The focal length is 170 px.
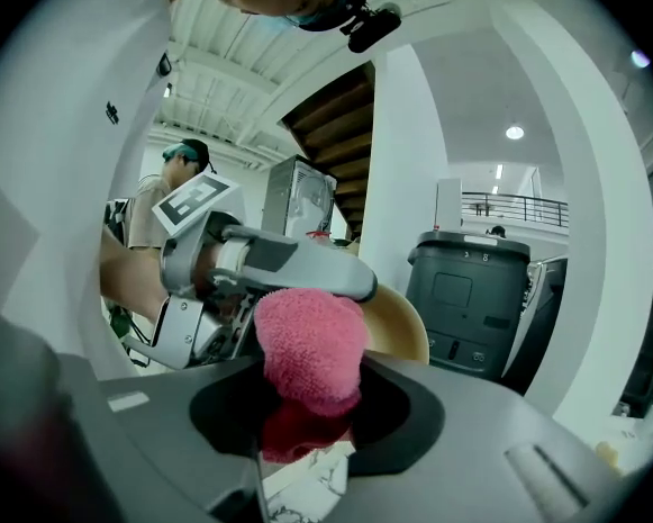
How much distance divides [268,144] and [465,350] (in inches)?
133.08

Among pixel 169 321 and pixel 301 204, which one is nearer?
pixel 169 321

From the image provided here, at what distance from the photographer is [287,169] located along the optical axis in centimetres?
150.1

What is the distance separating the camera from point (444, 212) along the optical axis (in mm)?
1575

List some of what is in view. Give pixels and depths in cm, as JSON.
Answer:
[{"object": "pink cloth", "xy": [309, 344], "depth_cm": 7.2}]

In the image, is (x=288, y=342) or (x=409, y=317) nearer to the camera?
(x=288, y=342)

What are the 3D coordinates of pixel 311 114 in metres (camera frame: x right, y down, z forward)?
(-0.157, -1.726, 1.641)

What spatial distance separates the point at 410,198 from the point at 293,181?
938mm

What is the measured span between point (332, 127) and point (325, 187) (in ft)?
2.929

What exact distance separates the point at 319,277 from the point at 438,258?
0.750 meters

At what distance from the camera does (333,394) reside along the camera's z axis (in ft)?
0.216

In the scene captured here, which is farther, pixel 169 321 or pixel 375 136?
pixel 375 136

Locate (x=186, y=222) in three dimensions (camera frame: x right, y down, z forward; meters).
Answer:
(-0.102, -0.029, 0.101)

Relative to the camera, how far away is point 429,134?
1.112m

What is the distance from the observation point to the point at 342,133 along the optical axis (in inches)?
70.29

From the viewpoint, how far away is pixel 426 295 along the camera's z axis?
2.274 ft

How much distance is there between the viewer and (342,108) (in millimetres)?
1491

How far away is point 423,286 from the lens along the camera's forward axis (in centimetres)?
71.5
